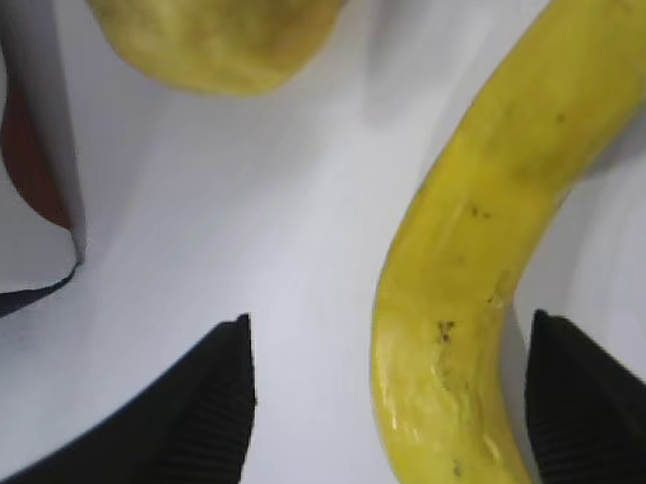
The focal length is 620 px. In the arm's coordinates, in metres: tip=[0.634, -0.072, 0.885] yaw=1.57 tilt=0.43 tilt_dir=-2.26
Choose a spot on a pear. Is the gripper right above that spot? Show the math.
Pear: pixel (213, 18)
Going straight down, the gripper lands at: (427, 310)
Error right in the image: about -0.044 m
Error up in the image: about 0.067 m
Image right, in the arm's axes = (cos(yaw), sin(yaw)) = (cos(1.57), sin(1.57)) = (0.001, 1.000)
Image up, in the arm's axes = (-sin(yaw), cos(yaw)) = (-1.000, 0.001)
Move = error right * image right + error up * image up = -0.044 * (0.001, 1.000) + 0.067 * (-1.000, 0.001) = (-0.067, -0.044) m
Goal = tip + move = (0.634, -0.072) + (-0.067, -0.044) = (0.567, -0.116) m
Distance to move = sqrt((-0.067)^2 + (-0.044)^2) = 0.080 m
Lined up (within 0.02 m)? 0.080 >= 0.02, so no
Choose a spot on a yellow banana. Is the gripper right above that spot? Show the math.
Yellow banana: pixel (626, 22)
Going straight down, the gripper lands at: (427, 310)
Error right in the image: about 0.041 m
Error up in the image: about 0.065 m
Image right, in the arm's axes = (cos(yaw), sin(yaw)) = (cos(1.57), sin(1.57)) = (0.001, 1.000)
Image up, in the arm's axes = (-sin(yaw), cos(yaw)) = (-1.000, 0.001)
Move = error right * image right + error up * image up = 0.041 * (0.001, 1.000) + 0.065 * (-1.000, 0.001) = (-0.065, 0.041) m
Goal = tip + move = (0.634, -0.072) + (-0.065, 0.041) = (0.569, -0.031) m
Distance to move = sqrt((-0.065)^2 + 0.041^2) = 0.077 m
Lined up (within 0.02 m)? 0.077 >= 0.02, so no
